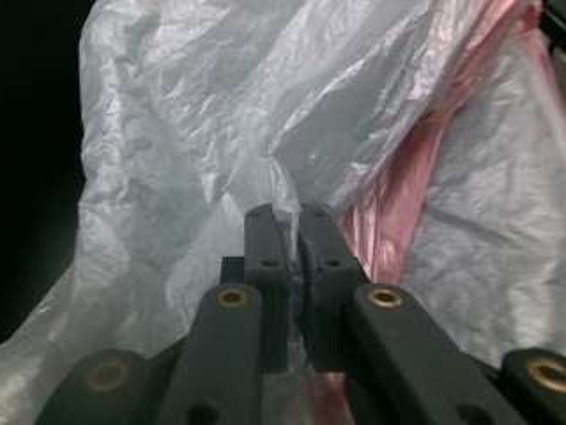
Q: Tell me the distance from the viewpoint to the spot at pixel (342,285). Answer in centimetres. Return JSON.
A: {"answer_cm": 8.4}
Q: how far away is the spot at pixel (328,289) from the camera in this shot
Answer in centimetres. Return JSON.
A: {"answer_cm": 8.4}
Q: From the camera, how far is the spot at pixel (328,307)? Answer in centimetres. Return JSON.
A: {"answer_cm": 8.5}
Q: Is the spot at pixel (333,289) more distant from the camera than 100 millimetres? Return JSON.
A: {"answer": false}
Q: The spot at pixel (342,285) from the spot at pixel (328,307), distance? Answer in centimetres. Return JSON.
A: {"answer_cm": 0.6}
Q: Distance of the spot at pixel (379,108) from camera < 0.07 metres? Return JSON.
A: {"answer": false}
